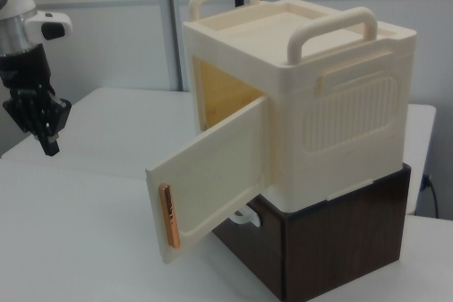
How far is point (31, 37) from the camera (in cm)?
77.9
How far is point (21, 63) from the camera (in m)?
0.795
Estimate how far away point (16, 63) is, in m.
0.794
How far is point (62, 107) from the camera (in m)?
0.832
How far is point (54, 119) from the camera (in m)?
0.846
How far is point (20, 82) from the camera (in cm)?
80.9
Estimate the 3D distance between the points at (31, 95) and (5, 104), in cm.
6.9
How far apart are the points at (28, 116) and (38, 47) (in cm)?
10.7
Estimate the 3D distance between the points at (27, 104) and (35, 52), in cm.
8.9
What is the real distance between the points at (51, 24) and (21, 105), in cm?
14.1
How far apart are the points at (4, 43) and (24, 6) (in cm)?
5.8
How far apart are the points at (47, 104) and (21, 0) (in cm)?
15.3
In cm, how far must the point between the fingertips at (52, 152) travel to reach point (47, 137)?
3.6
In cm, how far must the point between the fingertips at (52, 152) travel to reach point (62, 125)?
6.1
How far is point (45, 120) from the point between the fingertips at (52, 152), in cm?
6.8
